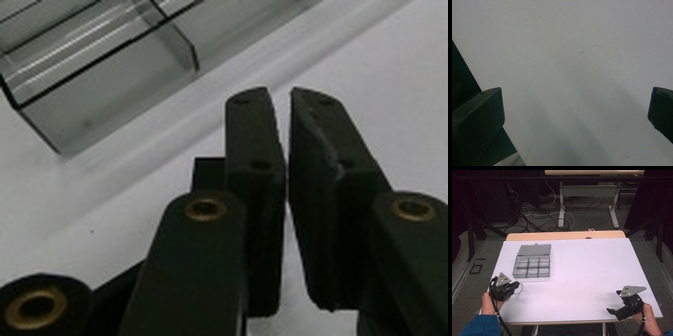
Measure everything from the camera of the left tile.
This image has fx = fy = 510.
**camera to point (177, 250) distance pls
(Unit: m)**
0.068

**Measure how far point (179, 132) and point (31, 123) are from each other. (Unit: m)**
0.056

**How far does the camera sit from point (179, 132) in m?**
0.199

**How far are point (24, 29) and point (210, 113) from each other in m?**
0.086

